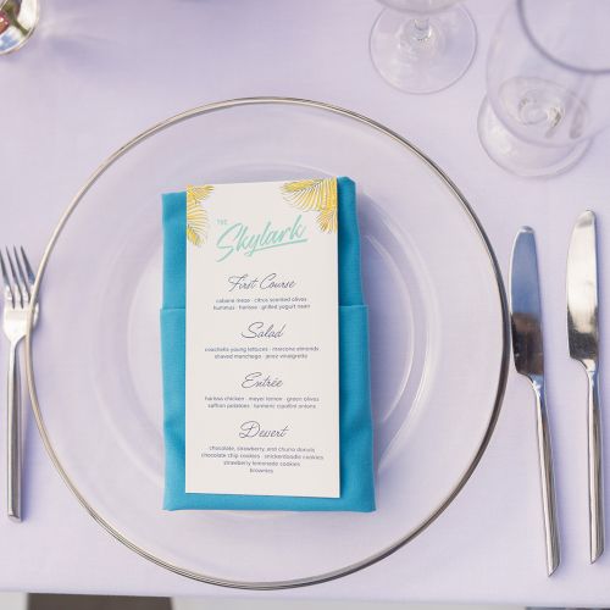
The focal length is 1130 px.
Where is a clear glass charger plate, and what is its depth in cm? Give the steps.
Location: (404, 325)
Edge pixels: (31, 387), (503, 292)
Size in pixels = sqrt((503 - 31)^2 + (387 - 292)^2) = 481 px
Real size ≈ 33.1 cm
Depth = focal length * real size / size in pixels = 1130 * 33.1 / 481 = 77.8 cm
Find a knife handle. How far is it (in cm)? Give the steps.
Location: (545, 476)
Edge pixels: (541, 378), (553, 571)
Size in pixels = sqrt((553 - 541)^2 + (571 - 378)^2) = 193 px
Real size ≈ 12.8 cm
Depth = focal length * real size / size in pixels = 1130 * 12.8 / 193 = 74.9 cm
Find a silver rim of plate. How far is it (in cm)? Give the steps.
Location: (498, 389)
Edge pixels: (264, 96), (282, 587)
Size in pixels = sqrt((282 - 264)^2 + (587 - 96)^2) = 491 px
Real size ≈ 32.4 cm
Depth = focal length * real size / size in pixels = 1130 * 32.4 / 491 = 74.6 cm
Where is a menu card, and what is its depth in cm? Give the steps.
Location: (261, 339)
Edge pixels: (261, 493), (264, 183)
Size in pixels = sqrt((264 - 261)^2 + (493 - 183)^2) = 310 px
Real size ≈ 20.9 cm
Depth = focal length * real size / size in pixels = 1130 * 20.9 / 310 = 76.2 cm
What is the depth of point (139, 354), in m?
0.79
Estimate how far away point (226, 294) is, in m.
0.77
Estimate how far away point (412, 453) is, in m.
0.76
